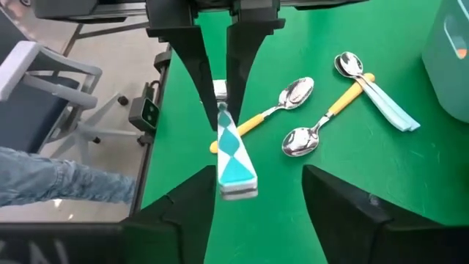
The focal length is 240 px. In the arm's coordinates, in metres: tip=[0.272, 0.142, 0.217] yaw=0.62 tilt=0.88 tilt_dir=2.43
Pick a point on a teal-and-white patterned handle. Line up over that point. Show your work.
Teal-and-white patterned handle: at (234, 157)
Spot straight below the gripper: (259, 174)
Error right in the picture ≈ -0.010 m
Error up in the picture ≈ 0.006 m
Picture right, in the arm's axes = (cos(yaw), sin(yaw)) = (cos(0.62), sin(0.62)) = (0.814, 0.581)
Picture up, in the arm's axes = (-sin(yaw), cos(yaw)) = (-0.581, 0.814)
Move = error right × picture right + error up × picture up = -0.010 × (0.814, 0.581) + 0.006 × (-0.581, 0.814) = (-0.012, -0.001) m
New position = tip + move = (0.272, 0.142) + (-0.012, -0.001) = (0.260, 0.141) m
Length of the move = √((-0.012)² + (-0.001)²) = 0.012 m
Lined up before moving (within 0.02 m)? 0.012 < 0.02, so yes
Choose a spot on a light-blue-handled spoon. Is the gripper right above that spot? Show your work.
Light-blue-handled spoon: at (381, 91)
Spot straight below the gripper: (259, 174)
Error right in the picture ≈ 0.145 m
Error up in the picture ≈ 0.181 m
Picture right, in the arm's axes = (cos(yaw), sin(yaw)) = (cos(0.62), sin(0.62)) = (0.814, 0.581)
Picture up, in the arm's axes = (-sin(yaw), cos(yaw)) = (-0.581, 0.814)
Move = error right × picture right + error up × picture up = 0.145 × (0.814, 0.581) + 0.181 × (-0.581, 0.814) = (0.013, 0.232) m
New position = tip + move = (0.272, 0.142) + (0.013, 0.232) = (0.285, 0.374) m
Length of the move = √(0.013² + 0.232²) = 0.232 m
Lined up (within 0.02 m)? 0.232 ≥ 0.02, so no
